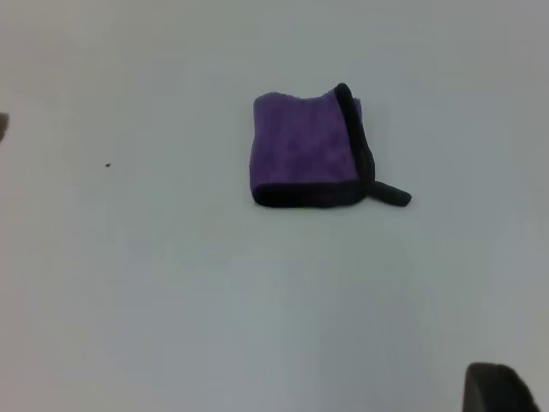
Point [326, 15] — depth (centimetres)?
approximately 70.6 cm

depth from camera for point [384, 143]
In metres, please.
approximately 0.612 m

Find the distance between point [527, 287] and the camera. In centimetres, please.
approximately 53.2 cm

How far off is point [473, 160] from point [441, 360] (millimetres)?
approximately 194 mm

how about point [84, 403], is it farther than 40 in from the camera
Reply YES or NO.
NO

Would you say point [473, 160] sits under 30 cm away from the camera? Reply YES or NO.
NO

